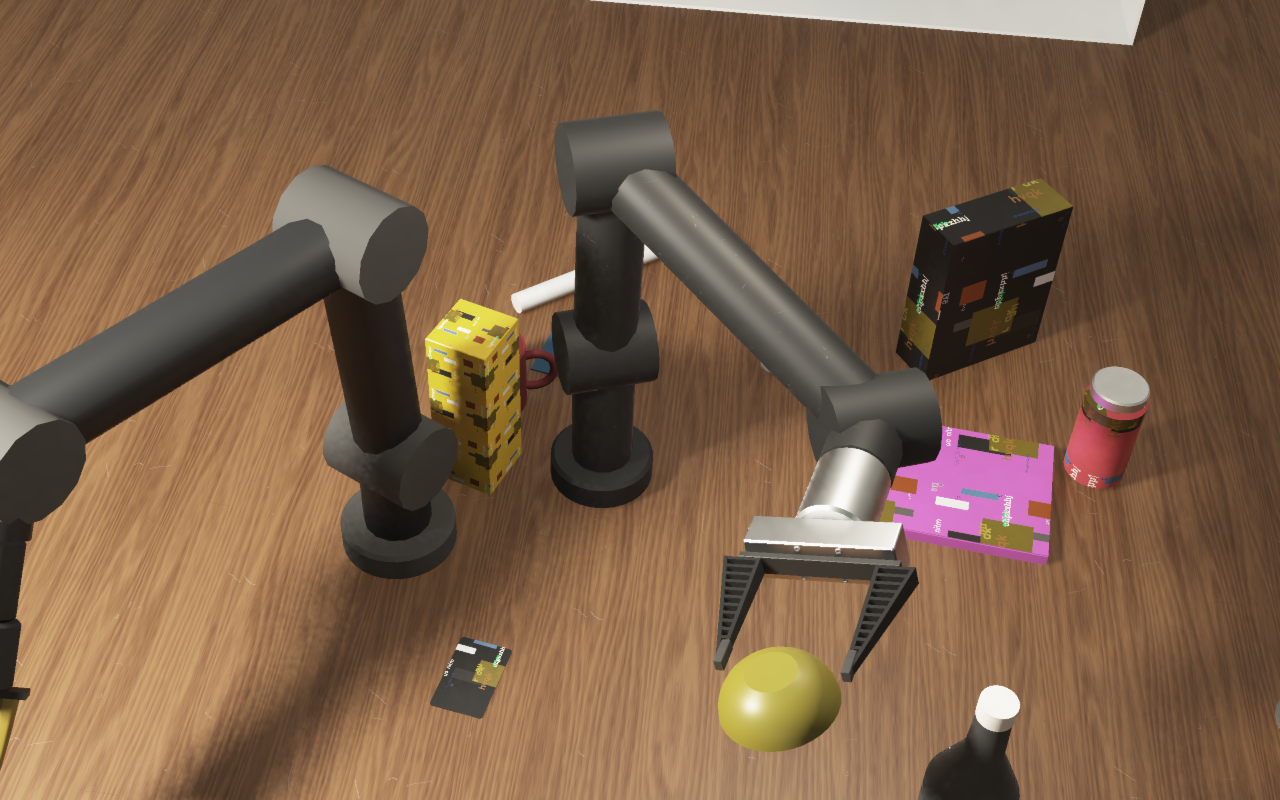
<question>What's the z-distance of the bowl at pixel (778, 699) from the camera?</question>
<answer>114 centimeters.</answer>
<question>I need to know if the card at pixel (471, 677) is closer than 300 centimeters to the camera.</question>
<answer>Yes.</answer>
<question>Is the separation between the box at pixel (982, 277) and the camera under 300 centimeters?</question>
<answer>Yes.</answer>
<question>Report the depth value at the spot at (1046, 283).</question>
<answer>187 centimeters.</answer>
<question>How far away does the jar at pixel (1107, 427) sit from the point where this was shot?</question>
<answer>170 centimeters.</answer>
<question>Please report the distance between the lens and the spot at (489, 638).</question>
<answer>159 centimeters.</answer>
